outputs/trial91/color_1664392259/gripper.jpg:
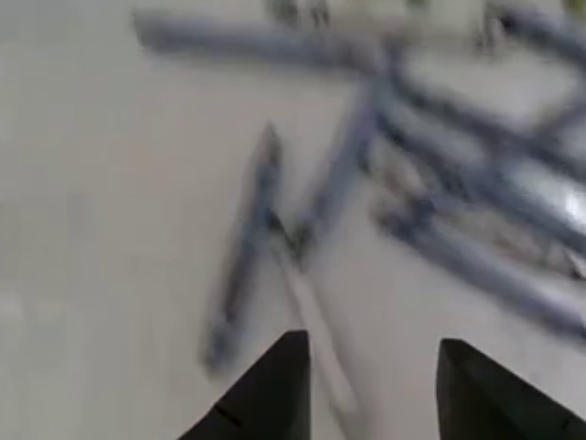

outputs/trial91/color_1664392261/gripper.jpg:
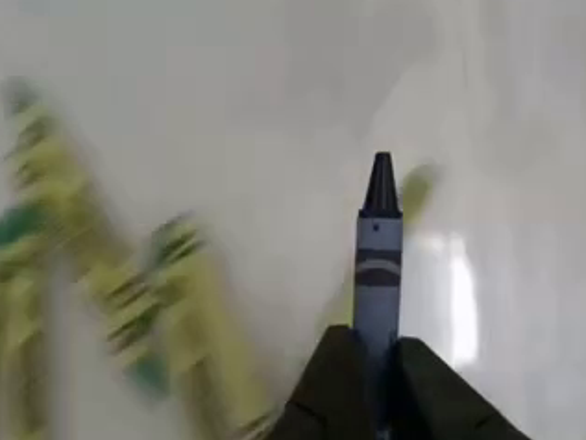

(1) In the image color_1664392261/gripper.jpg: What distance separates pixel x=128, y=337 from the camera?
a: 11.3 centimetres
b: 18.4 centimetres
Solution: b: 18.4 centimetres
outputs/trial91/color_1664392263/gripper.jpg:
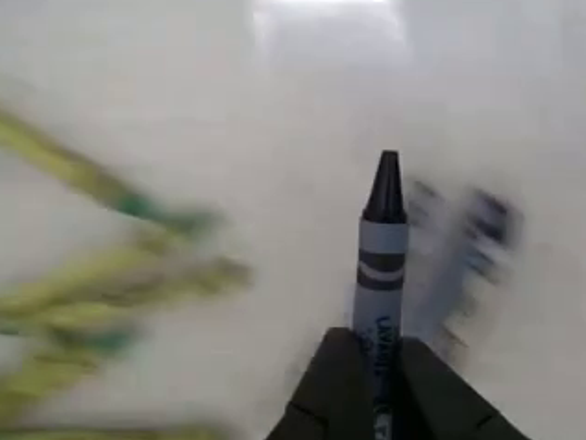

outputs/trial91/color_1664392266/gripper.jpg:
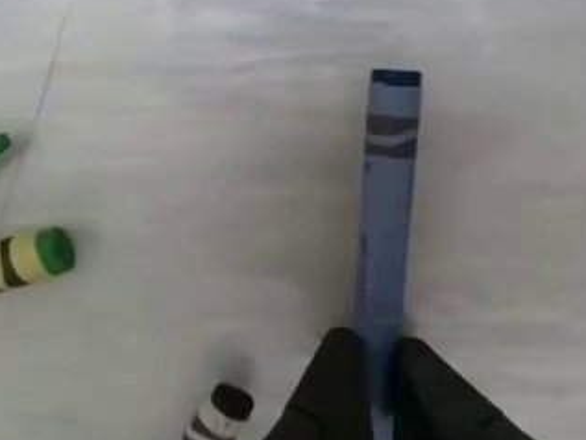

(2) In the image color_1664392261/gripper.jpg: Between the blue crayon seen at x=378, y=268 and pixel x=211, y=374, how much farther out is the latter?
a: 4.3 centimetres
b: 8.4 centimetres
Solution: b: 8.4 centimetres
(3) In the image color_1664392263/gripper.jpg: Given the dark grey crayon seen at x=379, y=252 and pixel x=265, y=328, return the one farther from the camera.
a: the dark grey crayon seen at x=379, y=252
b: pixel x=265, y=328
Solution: b: pixel x=265, y=328
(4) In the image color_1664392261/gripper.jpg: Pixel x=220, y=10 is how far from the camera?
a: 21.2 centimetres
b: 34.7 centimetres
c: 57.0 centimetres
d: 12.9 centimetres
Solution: a: 21.2 centimetres
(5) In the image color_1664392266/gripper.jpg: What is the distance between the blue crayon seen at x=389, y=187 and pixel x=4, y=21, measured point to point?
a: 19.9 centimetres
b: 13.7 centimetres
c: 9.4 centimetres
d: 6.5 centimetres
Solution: d: 6.5 centimetres
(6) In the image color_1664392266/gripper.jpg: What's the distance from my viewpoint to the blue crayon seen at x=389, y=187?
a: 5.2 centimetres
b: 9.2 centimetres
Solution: b: 9.2 centimetres
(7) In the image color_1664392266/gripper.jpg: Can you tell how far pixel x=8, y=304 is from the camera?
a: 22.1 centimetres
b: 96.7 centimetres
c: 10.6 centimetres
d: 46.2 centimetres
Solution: c: 10.6 centimetres
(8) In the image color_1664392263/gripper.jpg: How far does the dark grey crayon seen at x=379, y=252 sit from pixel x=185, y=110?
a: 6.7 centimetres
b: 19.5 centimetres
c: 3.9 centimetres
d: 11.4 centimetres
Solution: d: 11.4 centimetres
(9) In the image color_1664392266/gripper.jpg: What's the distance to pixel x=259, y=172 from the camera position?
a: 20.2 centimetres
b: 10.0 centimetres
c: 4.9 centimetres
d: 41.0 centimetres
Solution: b: 10.0 centimetres
